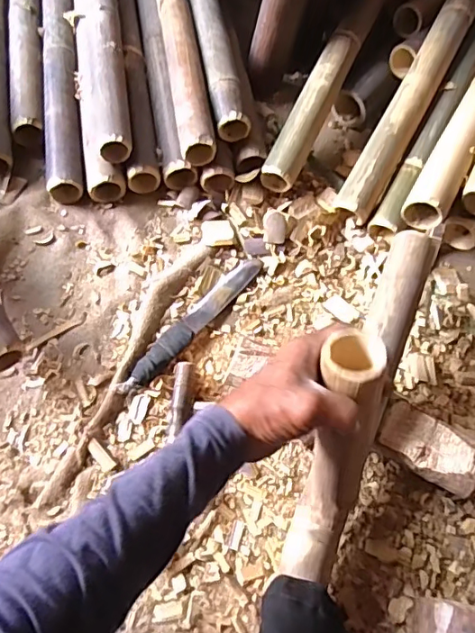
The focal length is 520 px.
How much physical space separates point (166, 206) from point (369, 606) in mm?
614

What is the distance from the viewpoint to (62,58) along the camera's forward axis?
2.958 feet

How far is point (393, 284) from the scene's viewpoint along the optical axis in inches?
26.14

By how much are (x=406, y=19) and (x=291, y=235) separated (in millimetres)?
458

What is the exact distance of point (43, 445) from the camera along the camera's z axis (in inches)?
25.84

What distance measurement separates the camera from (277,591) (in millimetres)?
530

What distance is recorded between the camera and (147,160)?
80.3 cm

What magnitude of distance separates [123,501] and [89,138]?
2.105 ft

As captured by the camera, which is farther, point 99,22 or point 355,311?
point 99,22

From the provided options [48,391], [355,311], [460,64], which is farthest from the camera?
[460,64]

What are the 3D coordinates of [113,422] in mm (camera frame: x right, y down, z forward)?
(-160, 137, 672)

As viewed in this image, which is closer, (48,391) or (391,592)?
(391,592)

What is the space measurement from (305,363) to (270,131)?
2.011 feet

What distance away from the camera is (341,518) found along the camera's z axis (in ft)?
1.861

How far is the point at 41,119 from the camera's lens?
0.848 metres

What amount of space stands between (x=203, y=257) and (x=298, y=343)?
389mm

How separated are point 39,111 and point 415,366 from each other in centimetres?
71.7

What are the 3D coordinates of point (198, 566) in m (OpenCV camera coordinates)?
(-0.045, 0.290, 0.610)

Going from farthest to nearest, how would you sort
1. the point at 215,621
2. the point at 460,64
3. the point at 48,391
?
the point at 460,64, the point at 48,391, the point at 215,621

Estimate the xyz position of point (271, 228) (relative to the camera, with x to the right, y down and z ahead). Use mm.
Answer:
(53, -137, 805)

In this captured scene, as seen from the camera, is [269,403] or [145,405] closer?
[269,403]

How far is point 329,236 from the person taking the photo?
2.679 ft

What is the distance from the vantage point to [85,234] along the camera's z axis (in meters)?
0.795
